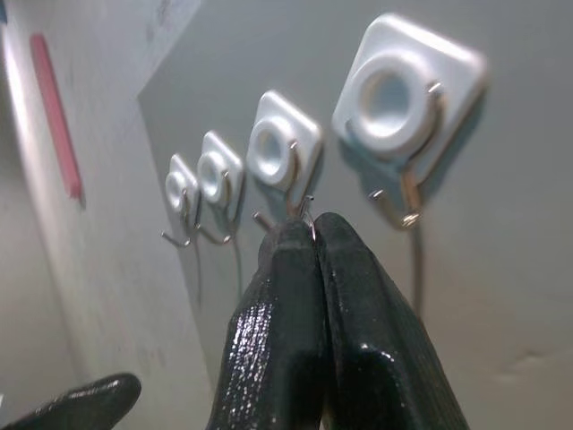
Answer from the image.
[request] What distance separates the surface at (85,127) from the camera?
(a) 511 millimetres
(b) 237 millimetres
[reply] a
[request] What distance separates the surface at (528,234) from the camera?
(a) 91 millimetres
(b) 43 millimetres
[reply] a
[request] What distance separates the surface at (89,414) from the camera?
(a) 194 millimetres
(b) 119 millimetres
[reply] a
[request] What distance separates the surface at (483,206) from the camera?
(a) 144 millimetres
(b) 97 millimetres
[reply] b
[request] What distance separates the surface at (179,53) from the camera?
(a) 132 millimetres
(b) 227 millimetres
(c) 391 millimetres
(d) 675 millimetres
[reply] b
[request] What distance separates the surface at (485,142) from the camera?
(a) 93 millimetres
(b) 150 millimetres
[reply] a
